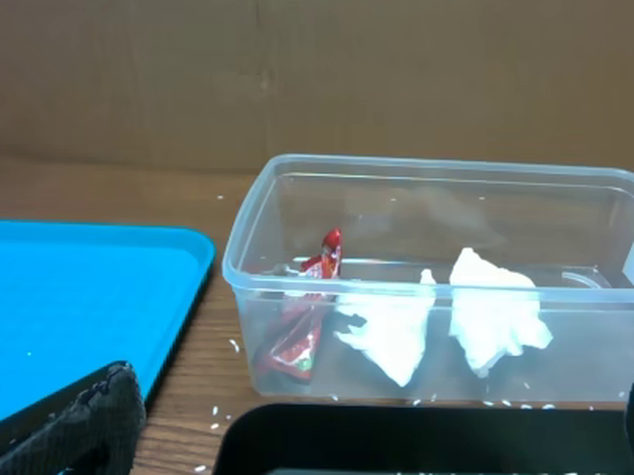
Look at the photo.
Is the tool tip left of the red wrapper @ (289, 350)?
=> no
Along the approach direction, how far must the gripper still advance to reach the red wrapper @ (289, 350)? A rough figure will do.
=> Roughly 0.17 m ahead of the tips.
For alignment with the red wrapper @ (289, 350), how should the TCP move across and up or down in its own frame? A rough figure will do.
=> It's 0.06 m left and 0.13 m down in the gripper's frame.
